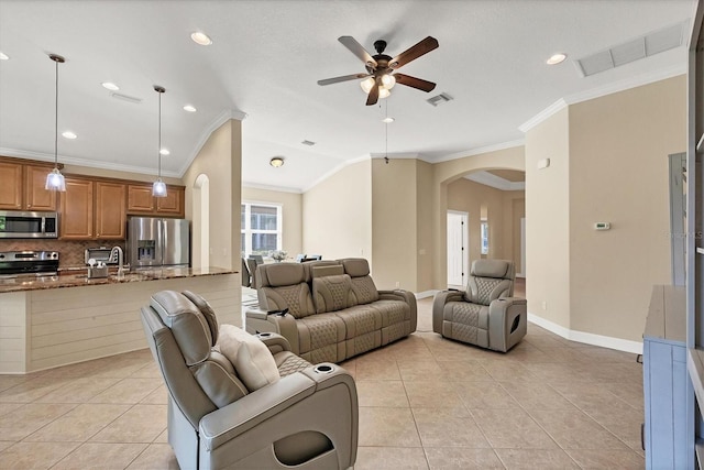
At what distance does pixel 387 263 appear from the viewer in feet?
20.9

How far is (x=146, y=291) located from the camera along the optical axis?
3613 millimetres

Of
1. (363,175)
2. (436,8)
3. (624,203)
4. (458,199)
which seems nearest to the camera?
(436,8)

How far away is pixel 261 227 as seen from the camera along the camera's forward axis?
8.17 metres

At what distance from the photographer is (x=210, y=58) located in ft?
9.67

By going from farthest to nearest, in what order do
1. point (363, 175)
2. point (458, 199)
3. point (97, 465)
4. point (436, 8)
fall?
1. point (458, 199)
2. point (363, 175)
3. point (436, 8)
4. point (97, 465)

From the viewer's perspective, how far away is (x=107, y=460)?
71.4 inches

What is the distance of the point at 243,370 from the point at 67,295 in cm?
288

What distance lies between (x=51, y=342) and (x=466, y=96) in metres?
5.29

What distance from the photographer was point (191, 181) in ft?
18.8

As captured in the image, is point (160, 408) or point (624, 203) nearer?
point (160, 408)

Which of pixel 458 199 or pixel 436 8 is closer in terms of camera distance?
pixel 436 8

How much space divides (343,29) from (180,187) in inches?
194

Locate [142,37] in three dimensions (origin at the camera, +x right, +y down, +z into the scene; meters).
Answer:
(-1.82, -1.71, 2.65)

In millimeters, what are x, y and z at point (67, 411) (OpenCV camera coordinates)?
(-2154, 1333, 2309)

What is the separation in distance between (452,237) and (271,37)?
704 centimetres

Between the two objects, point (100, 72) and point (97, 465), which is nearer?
point (97, 465)

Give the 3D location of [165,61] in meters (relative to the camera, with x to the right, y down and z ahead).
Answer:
(-1.84, -1.71, 3.00)

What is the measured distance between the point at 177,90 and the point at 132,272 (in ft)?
7.81

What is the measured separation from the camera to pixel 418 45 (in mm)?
2242

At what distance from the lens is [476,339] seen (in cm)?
359

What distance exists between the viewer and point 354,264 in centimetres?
419

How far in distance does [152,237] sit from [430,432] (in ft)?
17.8
